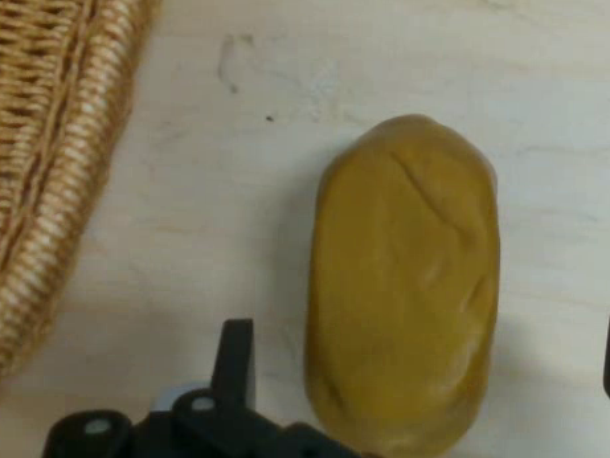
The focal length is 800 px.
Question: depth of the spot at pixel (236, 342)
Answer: Roughly 16.6 centimeters

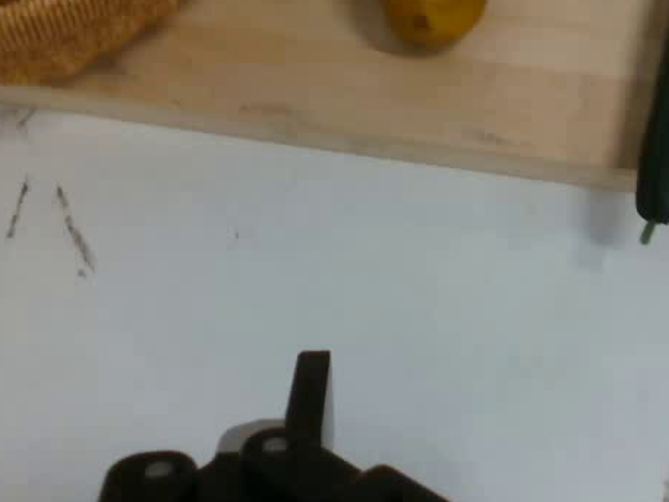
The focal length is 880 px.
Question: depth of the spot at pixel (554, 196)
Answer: Roughly 38.0 centimeters

